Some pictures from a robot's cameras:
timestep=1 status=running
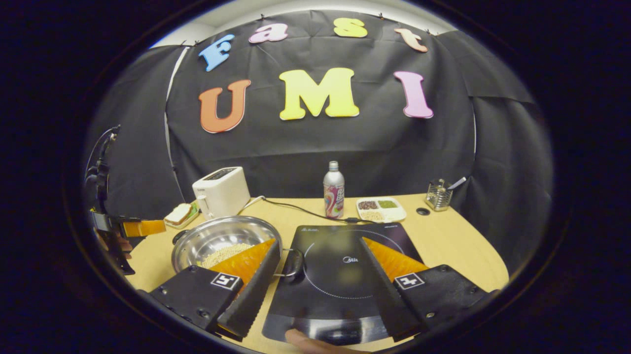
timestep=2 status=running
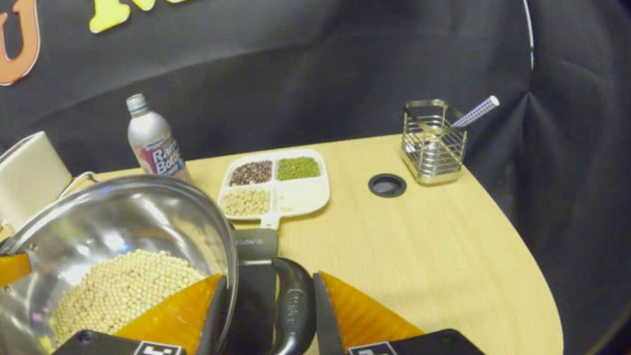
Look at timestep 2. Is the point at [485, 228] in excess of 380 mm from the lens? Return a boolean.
False

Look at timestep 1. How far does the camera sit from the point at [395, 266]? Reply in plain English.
The distance from the camera to the point at [395, 266] is 86 mm.

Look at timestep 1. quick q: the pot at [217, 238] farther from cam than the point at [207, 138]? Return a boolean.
False

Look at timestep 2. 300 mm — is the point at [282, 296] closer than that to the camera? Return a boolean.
True

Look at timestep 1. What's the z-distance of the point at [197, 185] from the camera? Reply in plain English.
In camera coordinates, the point at [197, 185] has a depth of 415 mm.

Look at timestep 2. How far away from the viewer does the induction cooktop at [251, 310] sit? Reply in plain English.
From the lens, the induction cooktop at [251, 310] is about 188 mm away.

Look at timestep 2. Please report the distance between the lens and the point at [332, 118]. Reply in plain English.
As far as I can tell, the point at [332, 118] is 602 mm from the camera.

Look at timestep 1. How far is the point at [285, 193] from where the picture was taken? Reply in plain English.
Along the camera's viewing axis, the point at [285, 193] is 773 mm out.

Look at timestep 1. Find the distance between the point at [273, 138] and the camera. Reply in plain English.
The point at [273, 138] sits 686 mm from the camera.

